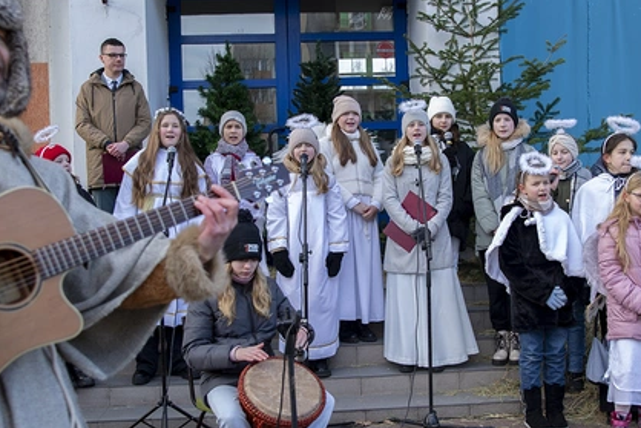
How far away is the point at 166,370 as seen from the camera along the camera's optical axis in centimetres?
659

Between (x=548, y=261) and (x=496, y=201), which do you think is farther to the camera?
(x=496, y=201)

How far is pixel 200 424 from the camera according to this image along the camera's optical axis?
5.66m

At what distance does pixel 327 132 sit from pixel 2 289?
5994mm

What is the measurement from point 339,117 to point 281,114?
350cm

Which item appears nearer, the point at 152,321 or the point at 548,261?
the point at 152,321

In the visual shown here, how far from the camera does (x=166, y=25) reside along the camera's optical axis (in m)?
11.0

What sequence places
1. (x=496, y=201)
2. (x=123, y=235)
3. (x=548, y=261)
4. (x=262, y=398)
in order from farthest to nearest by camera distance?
(x=496, y=201) → (x=548, y=261) → (x=262, y=398) → (x=123, y=235)

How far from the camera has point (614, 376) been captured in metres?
5.84

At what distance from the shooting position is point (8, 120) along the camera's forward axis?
2690 mm

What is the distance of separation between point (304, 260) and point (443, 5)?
14.7 feet

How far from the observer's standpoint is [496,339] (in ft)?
24.5

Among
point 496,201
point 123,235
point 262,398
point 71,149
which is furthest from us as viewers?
point 71,149

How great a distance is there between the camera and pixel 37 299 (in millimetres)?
2418

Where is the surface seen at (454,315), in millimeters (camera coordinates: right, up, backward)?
(1207, -909, -7248)

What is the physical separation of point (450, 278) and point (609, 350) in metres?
1.62

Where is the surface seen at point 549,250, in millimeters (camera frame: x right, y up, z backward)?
(1796, -288, -6289)

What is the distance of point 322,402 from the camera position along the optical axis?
4835mm

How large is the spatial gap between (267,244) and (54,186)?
184 inches

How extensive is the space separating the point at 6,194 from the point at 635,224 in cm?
482

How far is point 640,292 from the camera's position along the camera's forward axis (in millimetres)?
5736

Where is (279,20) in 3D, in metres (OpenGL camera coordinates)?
(-0.55, 2.65, -11.28)
